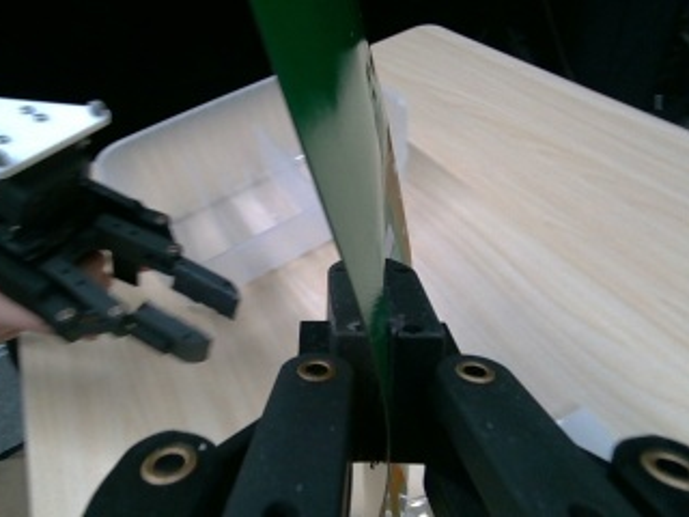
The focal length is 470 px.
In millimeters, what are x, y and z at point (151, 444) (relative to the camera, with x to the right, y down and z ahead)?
(-24, 23, 57)

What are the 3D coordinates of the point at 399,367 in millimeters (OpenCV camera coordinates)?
(9, 17, 75)

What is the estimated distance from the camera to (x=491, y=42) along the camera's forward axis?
4.815 ft

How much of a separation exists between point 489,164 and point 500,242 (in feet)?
0.334

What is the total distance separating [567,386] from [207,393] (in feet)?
0.773

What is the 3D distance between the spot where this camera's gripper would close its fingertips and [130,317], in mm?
155

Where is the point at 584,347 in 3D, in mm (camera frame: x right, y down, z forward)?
(155, 58, 310)

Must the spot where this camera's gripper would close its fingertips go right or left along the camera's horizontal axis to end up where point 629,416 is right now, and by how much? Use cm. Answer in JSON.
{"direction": "right", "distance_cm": 16.1}

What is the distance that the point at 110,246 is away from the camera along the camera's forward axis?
0.258m

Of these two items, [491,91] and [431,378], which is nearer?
[431,378]

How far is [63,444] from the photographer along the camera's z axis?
1.021 feet

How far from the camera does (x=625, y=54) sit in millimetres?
1286

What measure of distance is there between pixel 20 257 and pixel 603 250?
382mm

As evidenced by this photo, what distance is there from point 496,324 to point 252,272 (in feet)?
0.617

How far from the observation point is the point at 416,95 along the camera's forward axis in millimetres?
551

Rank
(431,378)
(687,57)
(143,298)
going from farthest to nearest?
(687,57), (143,298), (431,378)

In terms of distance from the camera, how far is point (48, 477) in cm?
29.7

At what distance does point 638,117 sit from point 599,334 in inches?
10.46

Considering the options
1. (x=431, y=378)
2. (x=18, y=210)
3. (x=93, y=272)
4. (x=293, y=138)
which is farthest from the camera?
(x=293, y=138)

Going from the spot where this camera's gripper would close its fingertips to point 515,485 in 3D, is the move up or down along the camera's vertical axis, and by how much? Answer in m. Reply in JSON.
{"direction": "down", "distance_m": 0.017}

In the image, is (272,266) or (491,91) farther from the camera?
(491,91)

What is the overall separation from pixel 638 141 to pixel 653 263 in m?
0.154

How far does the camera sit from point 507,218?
398 millimetres

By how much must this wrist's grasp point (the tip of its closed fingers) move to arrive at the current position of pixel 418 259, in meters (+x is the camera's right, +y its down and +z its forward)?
(0.056, -0.006, 0.268)

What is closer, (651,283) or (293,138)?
(651,283)

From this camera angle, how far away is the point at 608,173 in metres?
0.418

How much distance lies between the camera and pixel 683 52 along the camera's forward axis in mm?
1352
